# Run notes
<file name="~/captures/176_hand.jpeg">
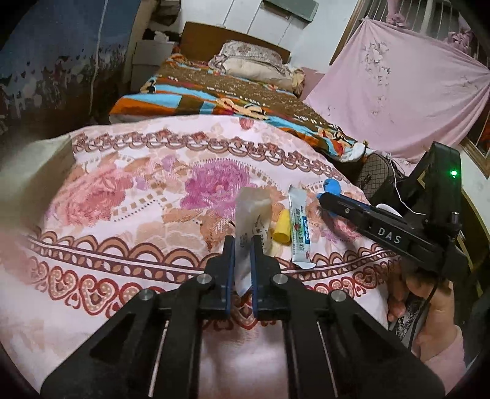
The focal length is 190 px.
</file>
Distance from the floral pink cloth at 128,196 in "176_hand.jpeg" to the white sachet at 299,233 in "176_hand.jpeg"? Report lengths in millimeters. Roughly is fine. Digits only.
150
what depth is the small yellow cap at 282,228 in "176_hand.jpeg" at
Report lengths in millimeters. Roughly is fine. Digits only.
156
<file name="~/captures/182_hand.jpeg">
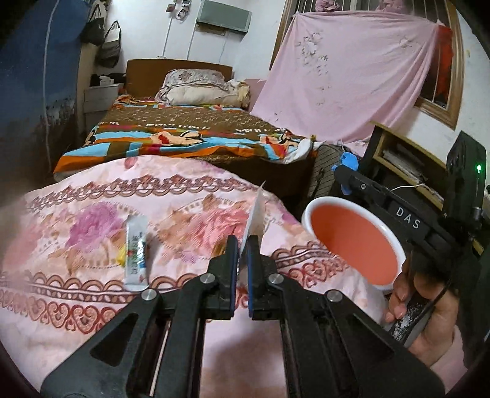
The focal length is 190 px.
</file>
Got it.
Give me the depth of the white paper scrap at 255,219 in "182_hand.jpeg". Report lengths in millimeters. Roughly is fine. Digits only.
130
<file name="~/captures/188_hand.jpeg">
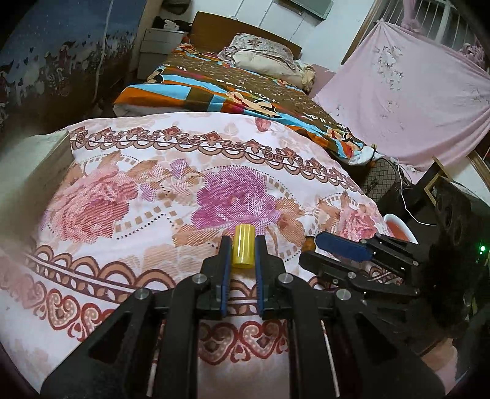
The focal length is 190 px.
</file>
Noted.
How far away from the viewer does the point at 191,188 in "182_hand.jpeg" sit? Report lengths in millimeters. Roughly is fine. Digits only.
264
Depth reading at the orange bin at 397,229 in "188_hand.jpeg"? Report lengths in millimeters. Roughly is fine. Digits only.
390
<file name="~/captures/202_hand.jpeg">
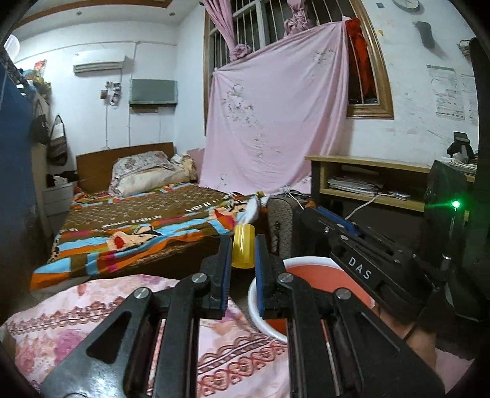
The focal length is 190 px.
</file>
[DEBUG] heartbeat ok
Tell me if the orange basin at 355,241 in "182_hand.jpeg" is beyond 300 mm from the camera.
yes
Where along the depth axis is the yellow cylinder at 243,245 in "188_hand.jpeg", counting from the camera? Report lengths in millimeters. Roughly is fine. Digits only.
116
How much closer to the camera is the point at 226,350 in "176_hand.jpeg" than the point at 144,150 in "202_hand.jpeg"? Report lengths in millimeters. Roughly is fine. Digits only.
2153
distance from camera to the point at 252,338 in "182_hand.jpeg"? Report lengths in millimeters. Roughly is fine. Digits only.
108
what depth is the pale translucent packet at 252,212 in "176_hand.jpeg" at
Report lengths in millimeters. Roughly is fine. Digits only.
124
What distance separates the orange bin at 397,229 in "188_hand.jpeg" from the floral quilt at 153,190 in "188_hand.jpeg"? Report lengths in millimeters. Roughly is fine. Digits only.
578
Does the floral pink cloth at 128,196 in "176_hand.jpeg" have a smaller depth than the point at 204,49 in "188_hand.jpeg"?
yes
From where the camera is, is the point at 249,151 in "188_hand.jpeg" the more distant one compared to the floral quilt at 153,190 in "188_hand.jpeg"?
yes
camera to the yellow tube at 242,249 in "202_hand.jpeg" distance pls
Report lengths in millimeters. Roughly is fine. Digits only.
115
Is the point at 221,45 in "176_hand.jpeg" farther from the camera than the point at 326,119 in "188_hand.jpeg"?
yes
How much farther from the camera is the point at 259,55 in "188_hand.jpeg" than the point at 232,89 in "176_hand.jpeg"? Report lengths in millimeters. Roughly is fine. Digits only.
450
